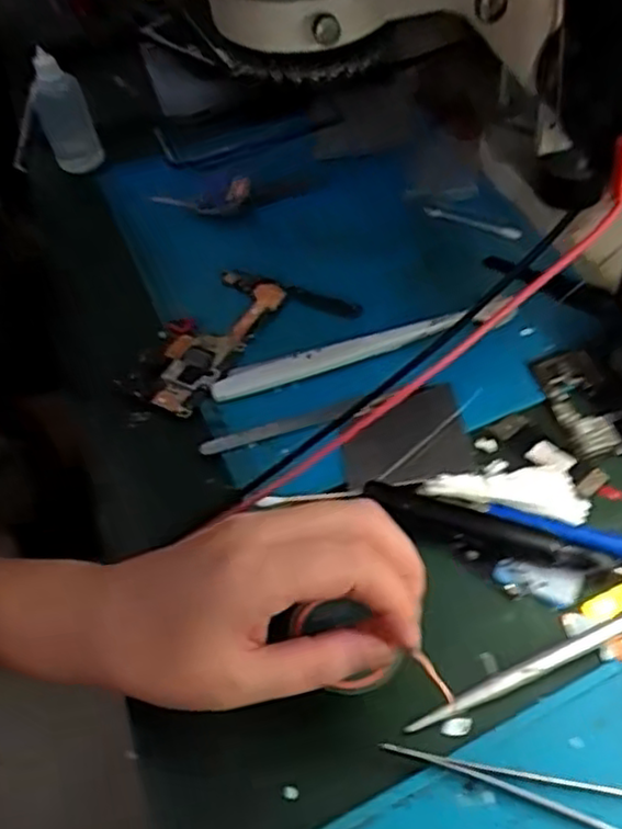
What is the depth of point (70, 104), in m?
0.558
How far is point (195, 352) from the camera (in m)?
0.459
